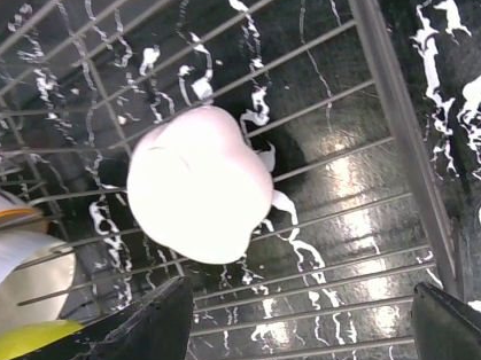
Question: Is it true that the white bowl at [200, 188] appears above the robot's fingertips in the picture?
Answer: Yes.

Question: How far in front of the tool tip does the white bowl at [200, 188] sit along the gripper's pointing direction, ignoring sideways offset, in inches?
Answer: About 3.4 in.

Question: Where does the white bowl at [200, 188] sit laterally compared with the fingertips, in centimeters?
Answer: 5.1 cm to the left.

